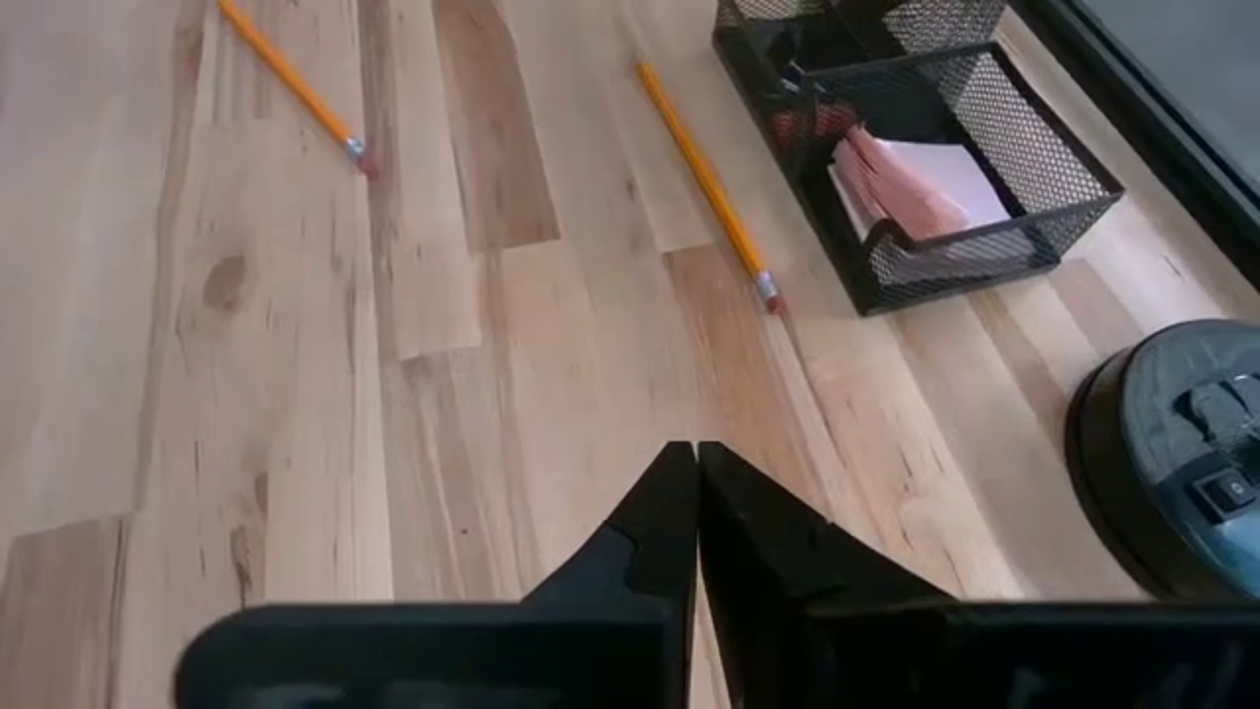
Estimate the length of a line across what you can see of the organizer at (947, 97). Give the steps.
True size: about 11.3 cm
Edge pixels: (794, 189), (1014, 70)
Size in pixels = sqrt((1014 - 794)^2 + (189 - 70)^2) = 250 px
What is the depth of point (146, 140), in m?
0.324
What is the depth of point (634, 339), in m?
0.277
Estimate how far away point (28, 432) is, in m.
0.247
